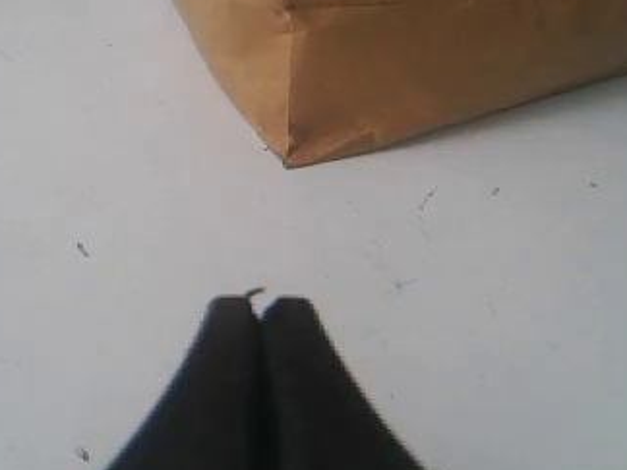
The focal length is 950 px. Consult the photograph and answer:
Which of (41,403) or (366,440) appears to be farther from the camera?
(41,403)

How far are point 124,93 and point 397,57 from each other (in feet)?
0.42

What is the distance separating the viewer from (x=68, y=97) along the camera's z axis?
414 mm

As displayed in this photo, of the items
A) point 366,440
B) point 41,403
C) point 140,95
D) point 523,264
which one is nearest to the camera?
point 366,440

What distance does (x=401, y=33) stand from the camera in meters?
0.35

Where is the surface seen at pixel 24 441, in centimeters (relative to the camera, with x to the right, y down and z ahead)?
(-8.7, 6.2, 29.3)

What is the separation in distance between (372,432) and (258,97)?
0.30m

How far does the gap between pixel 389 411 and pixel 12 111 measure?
0.699 ft

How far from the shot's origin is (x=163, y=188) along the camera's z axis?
1.225ft

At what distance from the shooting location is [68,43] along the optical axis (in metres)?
0.44

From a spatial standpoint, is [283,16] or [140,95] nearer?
[283,16]

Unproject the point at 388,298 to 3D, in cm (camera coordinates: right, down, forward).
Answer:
(2.5, 2.2, 33.7)

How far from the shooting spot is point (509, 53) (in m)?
0.38

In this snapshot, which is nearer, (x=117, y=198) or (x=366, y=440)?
(x=366, y=440)

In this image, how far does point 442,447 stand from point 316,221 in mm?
102

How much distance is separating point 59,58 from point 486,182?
0.20 m

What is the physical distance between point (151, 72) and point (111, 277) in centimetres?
12.3

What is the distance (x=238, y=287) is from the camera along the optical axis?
0.34 m

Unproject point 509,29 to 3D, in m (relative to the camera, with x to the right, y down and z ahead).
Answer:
(0.076, -0.079, 0.368)

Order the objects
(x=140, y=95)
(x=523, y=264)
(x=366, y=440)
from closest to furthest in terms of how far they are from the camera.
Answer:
(x=366, y=440) < (x=523, y=264) < (x=140, y=95)

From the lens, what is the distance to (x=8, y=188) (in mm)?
373

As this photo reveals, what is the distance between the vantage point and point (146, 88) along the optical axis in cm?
41.8

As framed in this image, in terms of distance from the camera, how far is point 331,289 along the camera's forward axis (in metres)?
0.34
